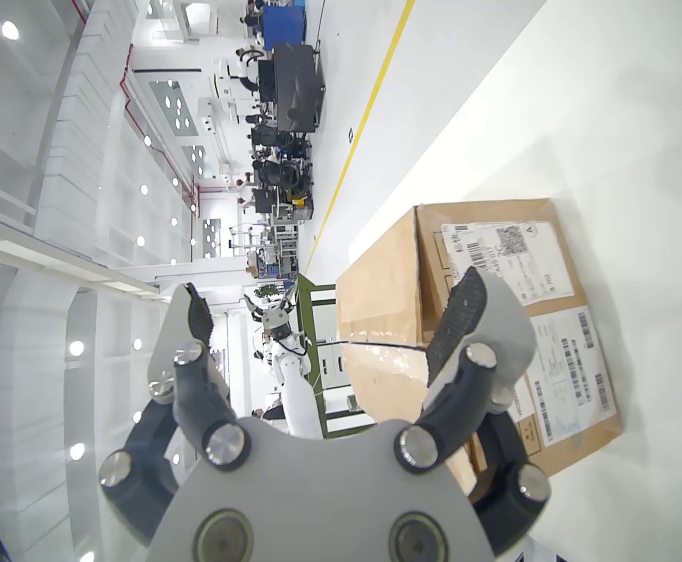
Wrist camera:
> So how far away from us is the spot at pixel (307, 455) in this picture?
Relative to the camera, the spot at pixel (307, 455) sits at a depth of 2.1 inches.
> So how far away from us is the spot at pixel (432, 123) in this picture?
Relative to the camera, the spot at pixel (432, 123) sits at a depth of 53.4 inches.
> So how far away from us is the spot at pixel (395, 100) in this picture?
Relative to the camera, the spot at pixel (395, 100) sits at a depth of 68.4 inches.
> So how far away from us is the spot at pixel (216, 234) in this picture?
Relative to the camera, the spot at pixel (216, 234) sits at a depth of 265.6 inches.
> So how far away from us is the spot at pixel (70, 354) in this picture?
Relative to the camera, the spot at pixel (70, 354) sits at a depth of 157.8 inches.
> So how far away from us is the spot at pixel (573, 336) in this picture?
Relative to the camera, the spot at pixel (573, 336) sits at a depth of 8.5 inches.
